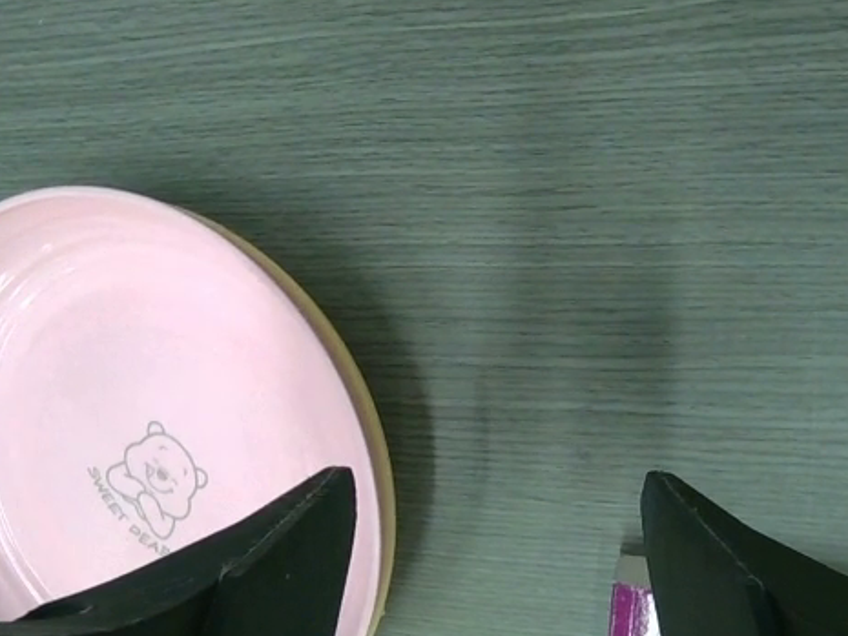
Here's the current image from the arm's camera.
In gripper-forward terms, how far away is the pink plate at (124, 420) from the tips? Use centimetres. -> 7.3 cm
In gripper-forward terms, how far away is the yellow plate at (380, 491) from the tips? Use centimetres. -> 3.1 cm
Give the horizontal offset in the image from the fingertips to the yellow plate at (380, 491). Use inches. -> Left by 1.4 in
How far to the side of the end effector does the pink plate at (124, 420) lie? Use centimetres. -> Left by 13.4 cm
